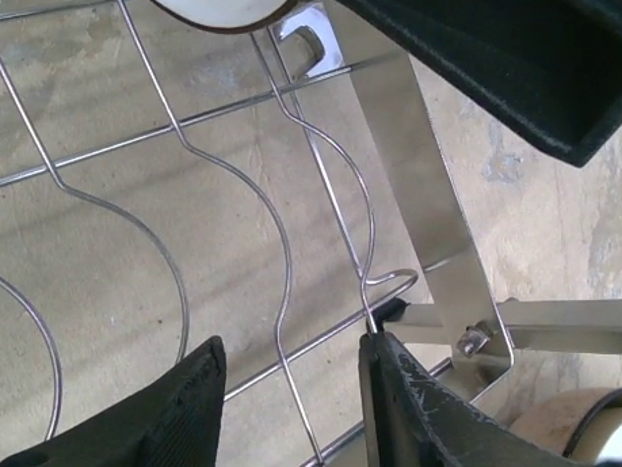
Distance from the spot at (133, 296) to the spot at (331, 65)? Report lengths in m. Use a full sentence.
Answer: Measured point to point, the spot at (331, 65) and the spot at (133, 296) are 0.135 m apart.
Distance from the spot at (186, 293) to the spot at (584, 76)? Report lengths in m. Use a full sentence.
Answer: Measured point to point, the spot at (584, 76) and the spot at (186, 293) are 0.166 m apart.
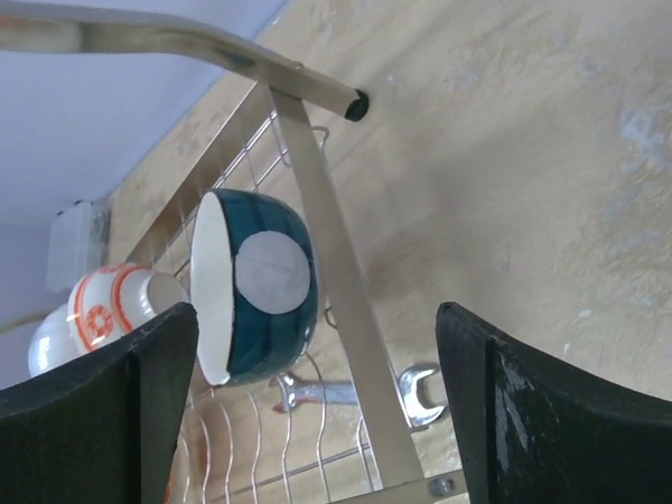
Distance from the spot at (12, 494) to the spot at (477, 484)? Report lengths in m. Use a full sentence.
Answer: Measured point to point, the spot at (477, 484) and the spot at (12, 494) are 0.093 m apart.
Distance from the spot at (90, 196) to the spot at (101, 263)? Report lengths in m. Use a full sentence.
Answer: Measured point to point, the spot at (101, 263) and the spot at (90, 196) are 0.137 m apart.
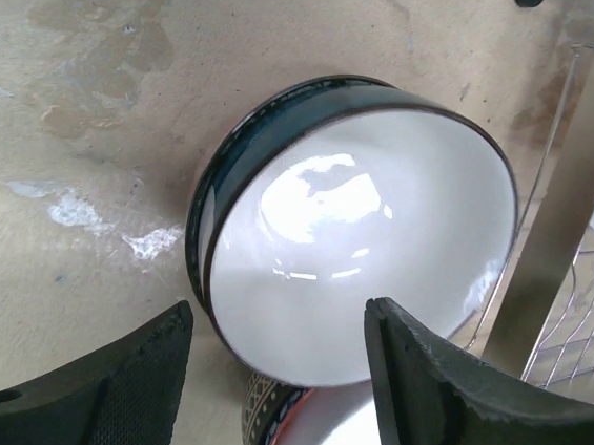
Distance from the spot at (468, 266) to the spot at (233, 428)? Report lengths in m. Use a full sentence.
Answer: Measured point to point, the spot at (233, 428) and the spot at (468, 266) are 0.187 m apart.
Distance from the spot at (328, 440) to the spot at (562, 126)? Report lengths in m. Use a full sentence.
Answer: Measured point to point, the spot at (562, 126) and the spot at (328, 440) are 0.275 m apart.
